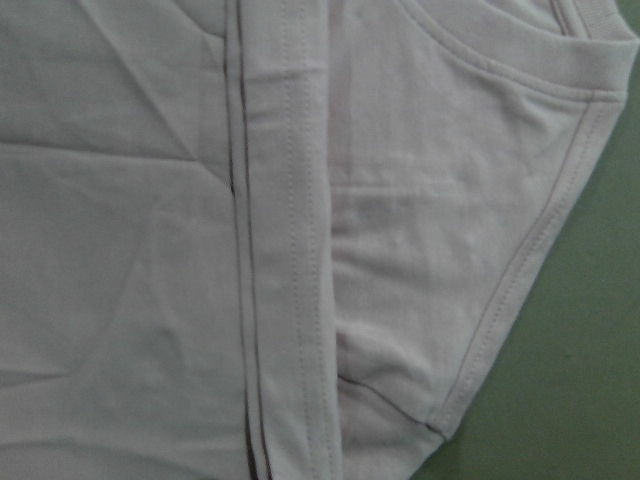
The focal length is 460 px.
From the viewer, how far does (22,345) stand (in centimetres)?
14.0

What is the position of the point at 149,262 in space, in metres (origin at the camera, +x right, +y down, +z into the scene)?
(-0.054, 0.008, 0.145)

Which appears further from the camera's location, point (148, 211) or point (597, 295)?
point (597, 295)

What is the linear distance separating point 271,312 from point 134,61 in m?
0.089

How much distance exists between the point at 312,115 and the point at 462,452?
0.127 metres

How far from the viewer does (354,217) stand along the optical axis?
154mm

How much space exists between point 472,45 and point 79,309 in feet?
0.507

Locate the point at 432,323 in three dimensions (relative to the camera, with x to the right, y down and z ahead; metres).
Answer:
(0.038, 0.029, 0.158)

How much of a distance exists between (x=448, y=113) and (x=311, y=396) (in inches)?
4.13

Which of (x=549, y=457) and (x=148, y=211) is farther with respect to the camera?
(x=549, y=457)

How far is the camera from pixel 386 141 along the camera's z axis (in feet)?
0.509

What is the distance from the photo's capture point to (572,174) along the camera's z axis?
6.41 inches

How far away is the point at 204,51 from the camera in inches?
5.77

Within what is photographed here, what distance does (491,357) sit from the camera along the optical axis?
16.1 cm

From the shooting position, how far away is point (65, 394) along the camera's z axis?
141mm

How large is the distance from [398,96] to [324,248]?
5.7cm

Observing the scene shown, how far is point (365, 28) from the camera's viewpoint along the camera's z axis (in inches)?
6.03

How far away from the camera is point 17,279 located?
139 mm

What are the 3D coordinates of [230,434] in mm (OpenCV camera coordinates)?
(-29, 63, 148)

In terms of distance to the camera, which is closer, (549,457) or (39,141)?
(39,141)

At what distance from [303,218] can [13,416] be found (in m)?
0.107
